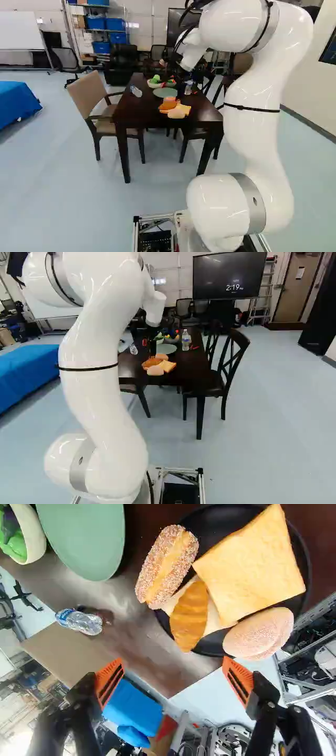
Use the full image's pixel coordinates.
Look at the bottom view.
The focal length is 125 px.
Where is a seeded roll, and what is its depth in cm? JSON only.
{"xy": [166, 566], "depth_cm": 17.3}
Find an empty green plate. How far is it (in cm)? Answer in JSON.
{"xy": [86, 536], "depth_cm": 26.1}
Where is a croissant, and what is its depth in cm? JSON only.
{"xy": [190, 616], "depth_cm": 20.1}
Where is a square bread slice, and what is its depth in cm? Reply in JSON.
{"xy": [252, 564], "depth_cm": 15.2}
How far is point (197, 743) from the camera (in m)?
2.127
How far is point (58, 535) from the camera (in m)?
0.281
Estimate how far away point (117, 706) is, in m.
1.719
